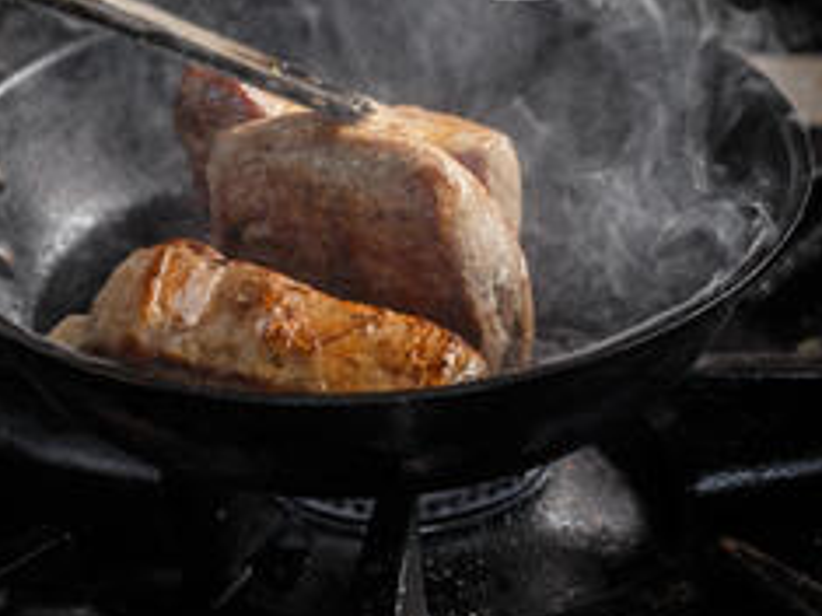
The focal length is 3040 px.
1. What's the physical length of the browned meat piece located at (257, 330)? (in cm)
12.1 cm
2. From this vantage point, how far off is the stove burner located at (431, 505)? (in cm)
93.1 cm
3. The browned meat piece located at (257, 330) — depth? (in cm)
87.1 cm
